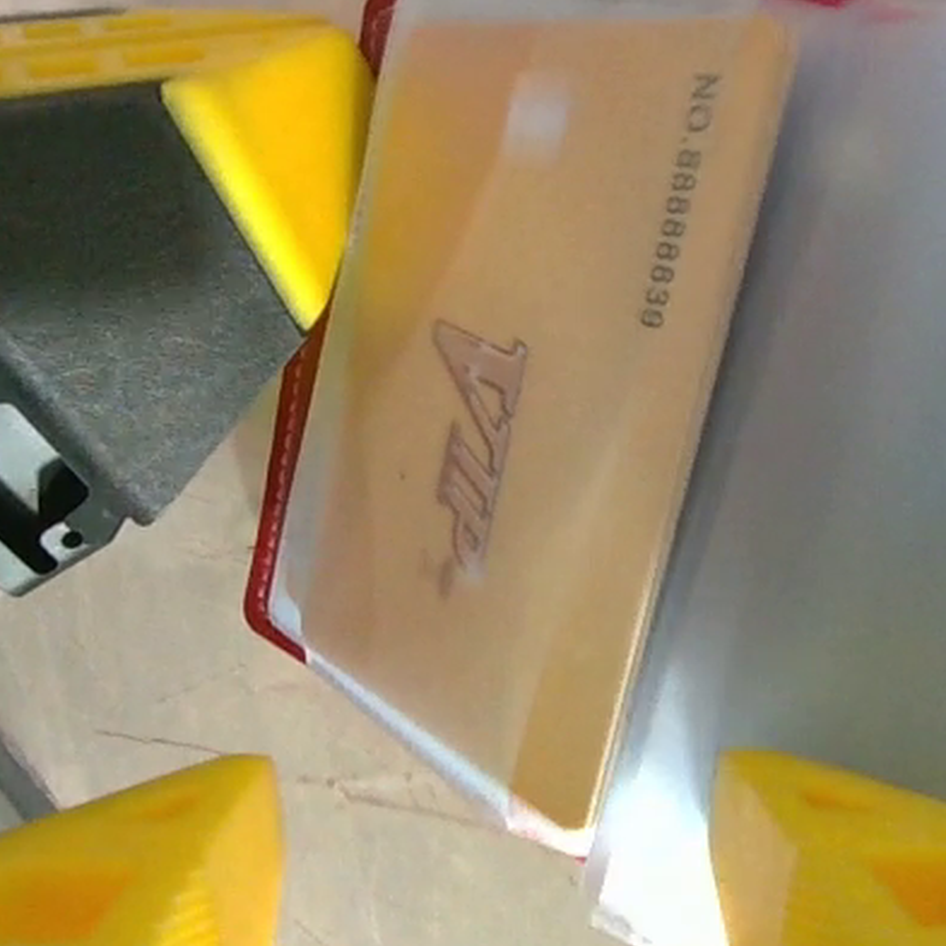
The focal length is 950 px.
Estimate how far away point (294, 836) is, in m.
0.17
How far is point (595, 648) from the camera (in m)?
0.10
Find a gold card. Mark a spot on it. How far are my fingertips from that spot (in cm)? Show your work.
Where the fingertips would meet: pixel (492, 802), depth ≈ 9.3 cm
Gold card: pixel (525, 383), depth ≈ 10.8 cm
Forward = object depth - fingertip depth = 10.8 - 9.3 = 1.5 cm
Right of the fingertips ≈ 0.4 cm
Down from the fingertips ≈ -4.2 cm
Total distance = √(forward² + right² + down²) = √(1.5² + 0.4² + (-4.2)²) = 4.5 cm
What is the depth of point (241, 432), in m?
0.17
